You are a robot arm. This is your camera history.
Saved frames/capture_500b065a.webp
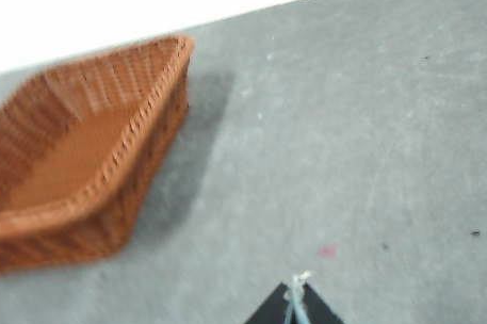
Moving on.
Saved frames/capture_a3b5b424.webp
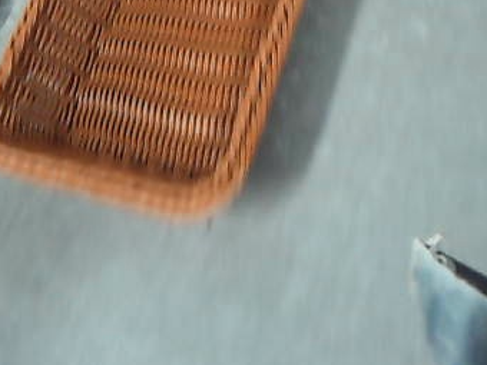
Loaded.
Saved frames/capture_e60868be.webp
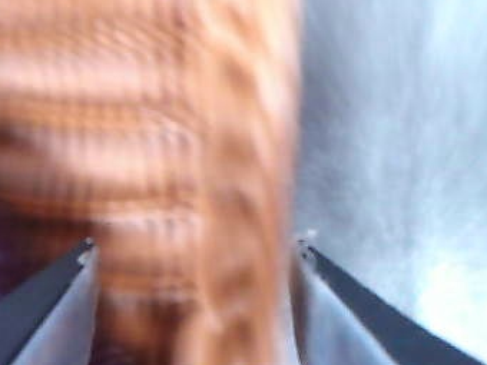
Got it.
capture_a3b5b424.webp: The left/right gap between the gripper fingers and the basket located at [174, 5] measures 2.2 cm left.
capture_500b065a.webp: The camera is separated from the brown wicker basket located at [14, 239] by 30.5 cm.
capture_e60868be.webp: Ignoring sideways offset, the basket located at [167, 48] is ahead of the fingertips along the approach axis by 5.0 cm.
